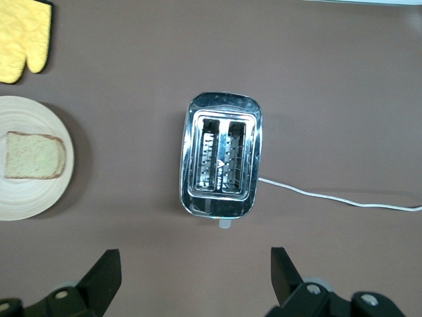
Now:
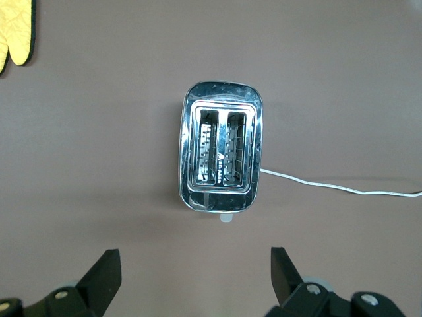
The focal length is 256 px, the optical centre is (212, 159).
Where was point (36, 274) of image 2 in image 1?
[39, 273]
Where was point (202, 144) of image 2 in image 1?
[204, 152]
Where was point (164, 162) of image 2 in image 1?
[167, 168]
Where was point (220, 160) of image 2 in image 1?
[220, 167]
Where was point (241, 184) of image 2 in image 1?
[239, 191]
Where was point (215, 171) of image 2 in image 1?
[215, 178]
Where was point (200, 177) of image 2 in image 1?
[201, 184]
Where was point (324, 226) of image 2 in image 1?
[322, 236]
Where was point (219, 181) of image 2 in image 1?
[218, 188]
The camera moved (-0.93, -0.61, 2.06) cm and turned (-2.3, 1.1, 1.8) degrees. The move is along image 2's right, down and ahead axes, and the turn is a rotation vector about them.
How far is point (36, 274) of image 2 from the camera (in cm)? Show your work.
In image 1: (39, 273)
Lens distortion: small
With the camera's turn undone = (39, 273) rotated by (2.3, -1.1, -1.8) degrees = (38, 268)
Parallax in y = 268 - 274 = -6 px, too small to triangulate
Depth by eye: about 64.4 cm
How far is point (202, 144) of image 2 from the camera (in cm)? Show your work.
In image 1: (204, 152)
Lens distortion: small
With the camera's turn undone = (204, 152) rotated by (2.3, -1.1, -1.8) degrees = (199, 142)
Parallax in x = 199 - 202 = -3 px, too small to triangulate
Depth by eye: about 53.7 cm
